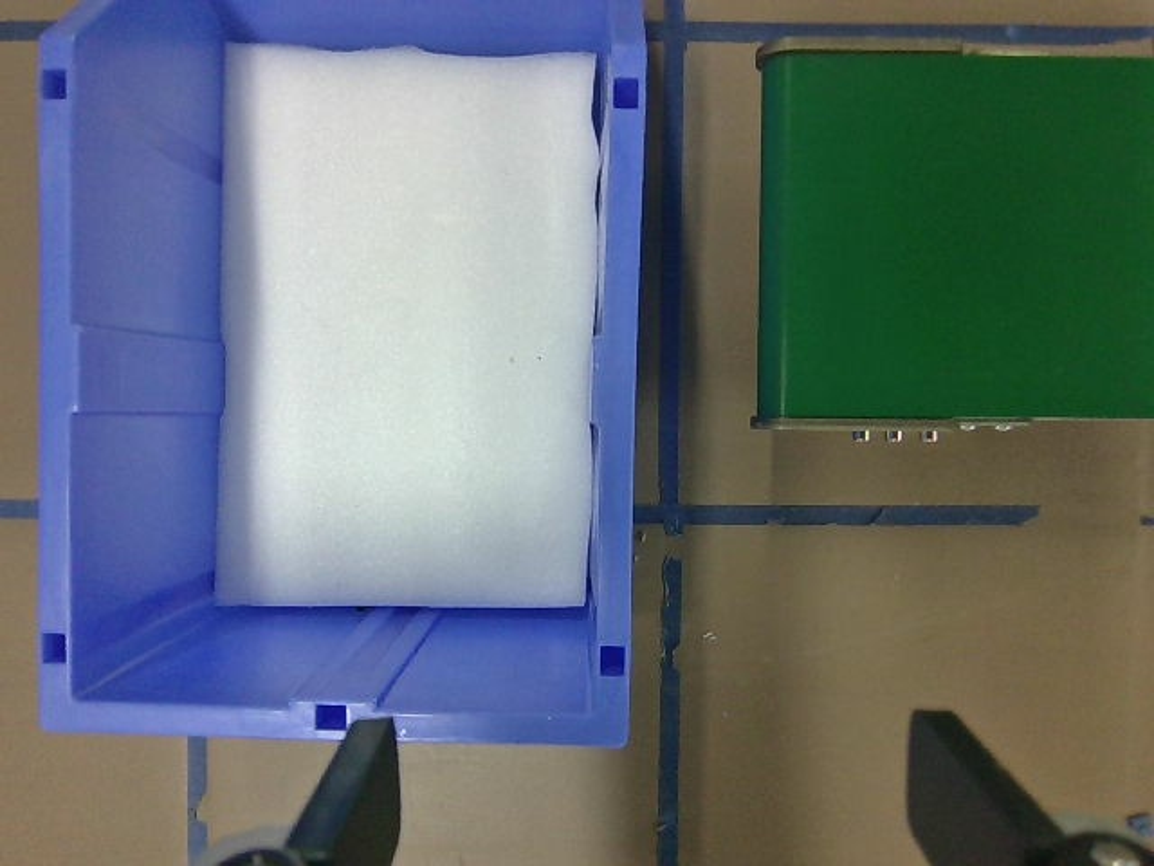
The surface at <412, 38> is 3.3 centimetres above the table.
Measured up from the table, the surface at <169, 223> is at 7.4 centimetres.
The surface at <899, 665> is 0.0 centimetres above the table.
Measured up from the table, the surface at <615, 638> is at 13.5 centimetres.
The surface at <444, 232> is 3.2 centimetres above the table.
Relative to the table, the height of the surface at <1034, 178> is 7.0 centimetres.
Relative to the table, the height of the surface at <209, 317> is 4.4 centimetres.
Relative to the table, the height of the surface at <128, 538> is 10.2 centimetres.
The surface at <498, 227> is 3.2 centimetres above the table.
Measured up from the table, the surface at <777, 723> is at 0.0 centimetres.
